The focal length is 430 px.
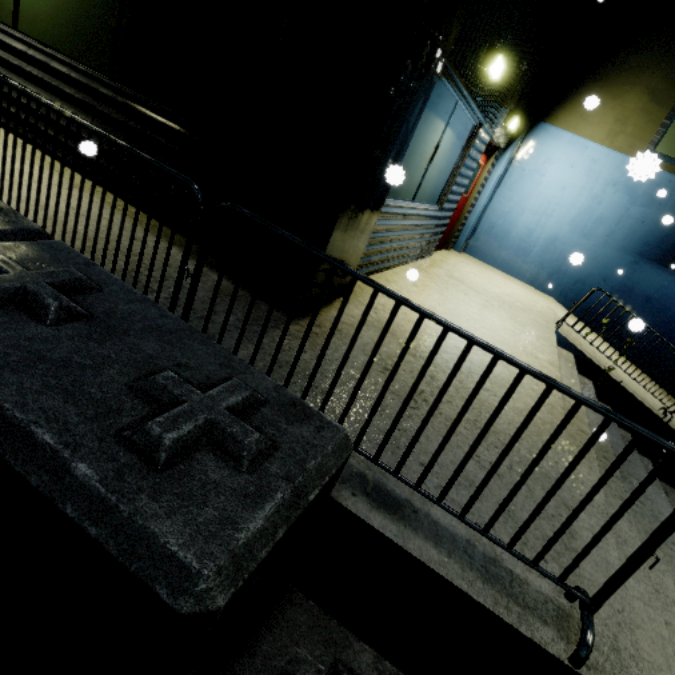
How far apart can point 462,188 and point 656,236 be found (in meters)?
5.06

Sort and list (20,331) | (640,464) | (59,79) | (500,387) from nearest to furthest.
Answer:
(20,331) → (500,387) → (59,79) → (640,464)

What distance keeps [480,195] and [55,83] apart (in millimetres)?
8534

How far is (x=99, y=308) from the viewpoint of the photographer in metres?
1.98

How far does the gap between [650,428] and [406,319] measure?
551 cm

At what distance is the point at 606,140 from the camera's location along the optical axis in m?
9.10

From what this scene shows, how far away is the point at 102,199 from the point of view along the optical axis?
2.54 meters

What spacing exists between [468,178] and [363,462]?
707cm

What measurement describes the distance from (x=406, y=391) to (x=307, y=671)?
6.04 feet

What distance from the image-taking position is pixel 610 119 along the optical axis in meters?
8.96

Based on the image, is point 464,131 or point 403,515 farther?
point 464,131

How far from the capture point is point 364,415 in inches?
111

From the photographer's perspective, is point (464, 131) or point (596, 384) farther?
point (596, 384)

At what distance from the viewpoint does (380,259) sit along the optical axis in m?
5.75

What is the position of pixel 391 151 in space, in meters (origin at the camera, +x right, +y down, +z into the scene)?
(0.48, -1.61, 3.60)

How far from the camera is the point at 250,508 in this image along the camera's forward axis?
4.47ft

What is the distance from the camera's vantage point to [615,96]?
8815mm

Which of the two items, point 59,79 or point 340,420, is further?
point 59,79

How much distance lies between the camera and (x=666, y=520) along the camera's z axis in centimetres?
165

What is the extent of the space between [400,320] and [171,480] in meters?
3.57

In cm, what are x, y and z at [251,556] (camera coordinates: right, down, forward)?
(-24, 63, 128)

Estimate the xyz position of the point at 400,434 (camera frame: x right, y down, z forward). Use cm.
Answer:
(43, 63, 279)

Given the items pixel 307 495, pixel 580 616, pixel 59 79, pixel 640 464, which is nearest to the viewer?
pixel 307 495
